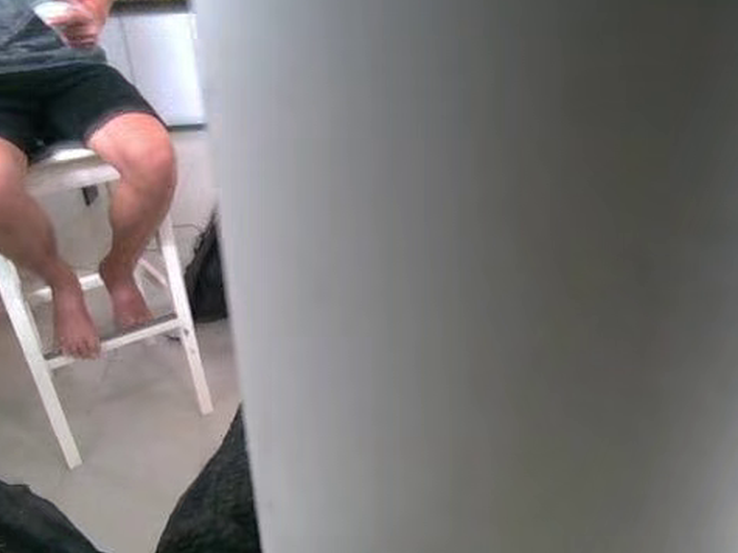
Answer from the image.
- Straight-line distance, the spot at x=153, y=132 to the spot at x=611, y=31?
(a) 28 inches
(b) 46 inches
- b
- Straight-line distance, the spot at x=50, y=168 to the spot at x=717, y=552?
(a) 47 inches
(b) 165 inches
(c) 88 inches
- a
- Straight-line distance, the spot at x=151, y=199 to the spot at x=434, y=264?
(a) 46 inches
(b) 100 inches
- a
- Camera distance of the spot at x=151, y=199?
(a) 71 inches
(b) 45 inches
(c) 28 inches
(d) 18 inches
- b
